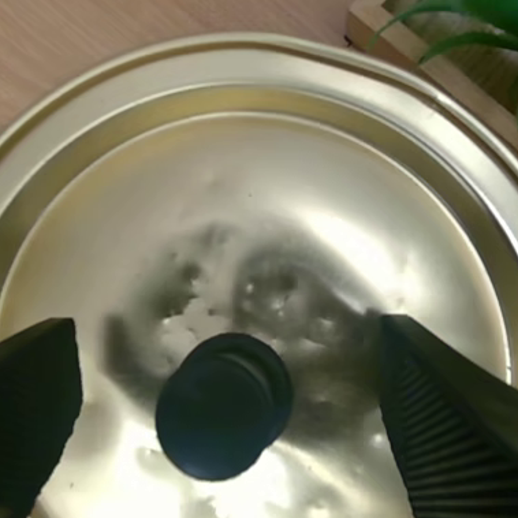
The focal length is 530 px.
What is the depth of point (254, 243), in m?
0.13
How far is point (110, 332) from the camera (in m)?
0.13
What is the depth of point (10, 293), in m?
0.14
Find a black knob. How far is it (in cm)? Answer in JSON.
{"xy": [224, 405], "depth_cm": 10.1}
